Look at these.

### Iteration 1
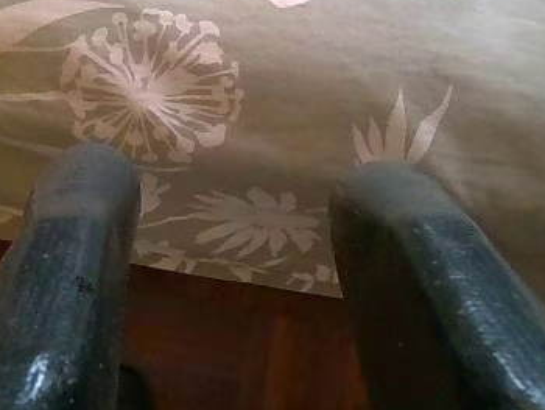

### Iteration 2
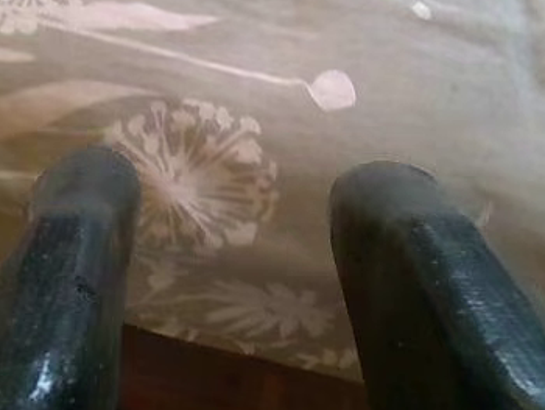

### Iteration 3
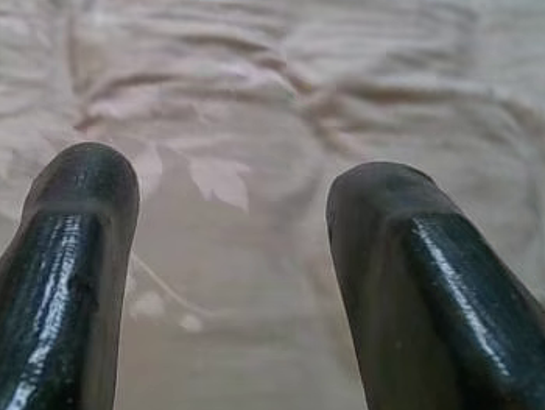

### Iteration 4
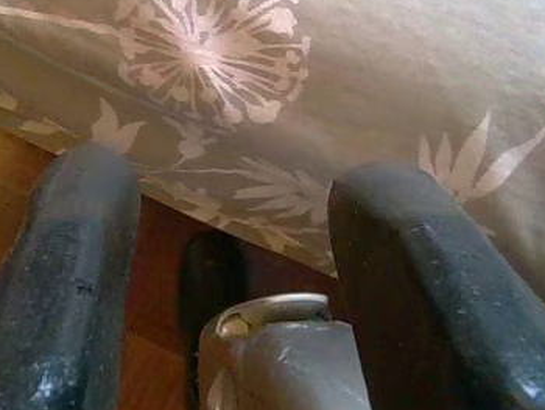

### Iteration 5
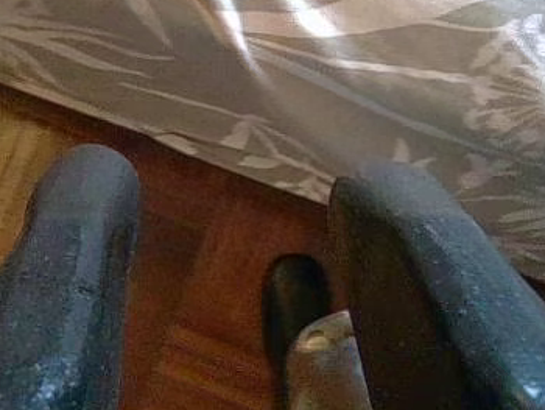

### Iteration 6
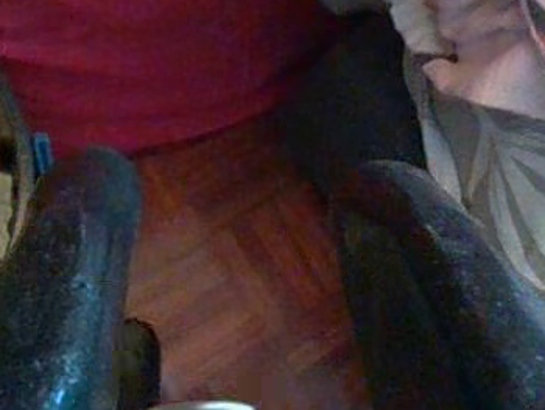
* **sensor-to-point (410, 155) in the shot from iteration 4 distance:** 26.8 cm.
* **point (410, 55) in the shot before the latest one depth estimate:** 26.6 cm.
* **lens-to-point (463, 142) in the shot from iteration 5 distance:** 29.2 cm.
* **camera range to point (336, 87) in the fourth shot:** 25.8 cm.
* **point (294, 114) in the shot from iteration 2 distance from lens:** 28.3 cm.
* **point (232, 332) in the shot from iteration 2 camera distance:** 39.5 cm.
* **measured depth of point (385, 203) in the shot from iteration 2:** 8.6 cm.
